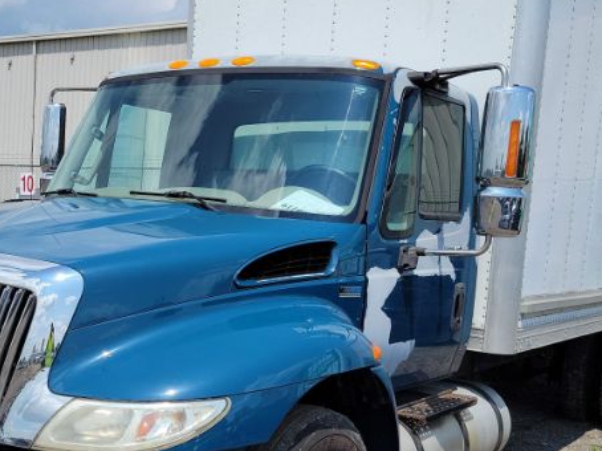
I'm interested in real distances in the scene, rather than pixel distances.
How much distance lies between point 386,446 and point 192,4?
3.59 metres

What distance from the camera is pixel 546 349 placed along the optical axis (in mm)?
7298

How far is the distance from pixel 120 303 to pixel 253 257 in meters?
0.67

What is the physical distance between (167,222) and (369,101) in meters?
1.18

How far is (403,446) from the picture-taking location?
13.3 ft

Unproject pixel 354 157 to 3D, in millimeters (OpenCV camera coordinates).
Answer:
(248, -315, 3996)

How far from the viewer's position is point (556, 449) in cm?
703

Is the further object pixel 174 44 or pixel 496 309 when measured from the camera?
pixel 174 44

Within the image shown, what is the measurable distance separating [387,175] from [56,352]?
1.89 meters

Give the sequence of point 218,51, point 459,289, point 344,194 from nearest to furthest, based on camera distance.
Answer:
point 344,194, point 459,289, point 218,51

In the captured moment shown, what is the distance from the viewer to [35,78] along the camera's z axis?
82.2 ft

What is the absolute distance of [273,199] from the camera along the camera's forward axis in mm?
3915

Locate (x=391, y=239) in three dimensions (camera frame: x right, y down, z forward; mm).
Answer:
(437, 70, 4114)

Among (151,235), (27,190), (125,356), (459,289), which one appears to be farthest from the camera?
(27,190)

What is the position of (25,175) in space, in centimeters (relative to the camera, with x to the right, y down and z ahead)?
(-769, -139, 2339)

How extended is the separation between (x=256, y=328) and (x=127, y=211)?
37.7 inches

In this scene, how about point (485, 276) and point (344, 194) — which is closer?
point (344, 194)

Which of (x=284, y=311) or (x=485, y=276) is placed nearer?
(x=284, y=311)

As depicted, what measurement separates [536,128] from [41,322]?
134 inches

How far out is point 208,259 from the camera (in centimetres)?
326

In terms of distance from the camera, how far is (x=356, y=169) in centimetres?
397

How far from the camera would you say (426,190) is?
439 centimetres

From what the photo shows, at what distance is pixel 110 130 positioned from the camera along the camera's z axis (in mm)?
4587
